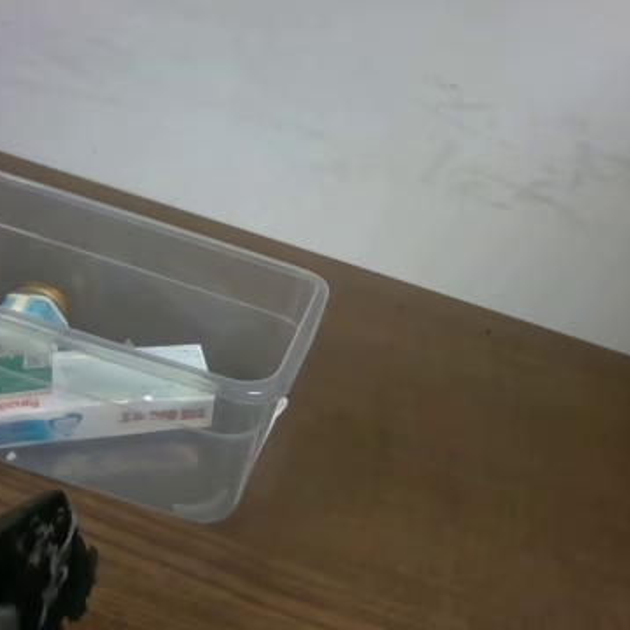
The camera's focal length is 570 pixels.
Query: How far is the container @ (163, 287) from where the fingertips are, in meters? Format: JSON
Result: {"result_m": 0.300}
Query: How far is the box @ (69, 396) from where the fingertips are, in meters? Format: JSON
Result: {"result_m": 0.209}
